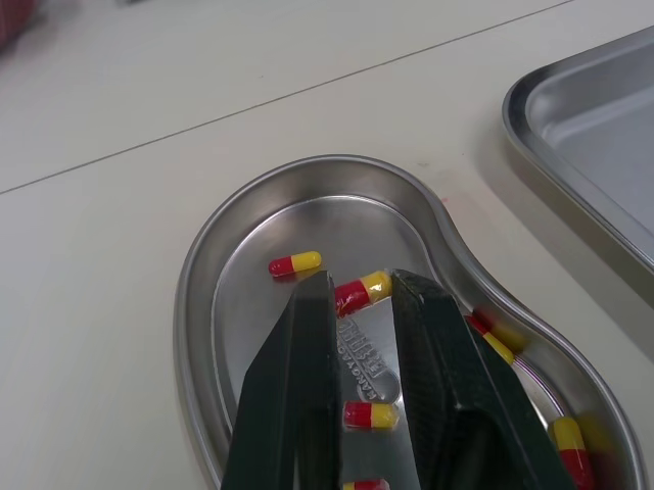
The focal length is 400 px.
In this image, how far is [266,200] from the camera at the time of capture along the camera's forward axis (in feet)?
0.605

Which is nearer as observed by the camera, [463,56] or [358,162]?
[358,162]

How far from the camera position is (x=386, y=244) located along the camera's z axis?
6.79 inches

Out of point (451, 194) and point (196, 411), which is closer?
point (196, 411)

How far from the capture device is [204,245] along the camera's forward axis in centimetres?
16.7

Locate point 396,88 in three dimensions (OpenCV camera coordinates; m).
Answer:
(0.041, -0.098, 0.252)

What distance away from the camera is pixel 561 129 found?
0.210 metres

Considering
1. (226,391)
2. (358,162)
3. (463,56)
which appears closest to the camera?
(226,391)

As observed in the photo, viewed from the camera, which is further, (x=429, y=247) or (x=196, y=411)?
(x=429, y=247)

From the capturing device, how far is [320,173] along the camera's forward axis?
7.28 inches

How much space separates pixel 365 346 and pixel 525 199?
0.103 metres

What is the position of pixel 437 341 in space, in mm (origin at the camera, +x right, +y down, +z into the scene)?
(18, 16, 68)

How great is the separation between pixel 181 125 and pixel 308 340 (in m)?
0.230

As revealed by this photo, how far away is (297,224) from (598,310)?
126 mm

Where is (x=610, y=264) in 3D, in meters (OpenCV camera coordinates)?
(0.110, 0.008, 0.158)

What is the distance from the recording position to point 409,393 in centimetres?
8.2

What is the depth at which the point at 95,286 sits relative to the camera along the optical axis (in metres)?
0.188

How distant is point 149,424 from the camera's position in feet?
0.476

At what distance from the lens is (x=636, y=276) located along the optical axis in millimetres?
150

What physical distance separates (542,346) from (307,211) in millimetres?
110

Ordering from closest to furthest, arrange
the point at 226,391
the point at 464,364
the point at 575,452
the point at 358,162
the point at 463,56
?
the point at 464,364 < the point at 575,452 < the point at 226,391 < the point at 358,162 < the point at 463,56

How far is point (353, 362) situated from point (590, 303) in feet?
0.307
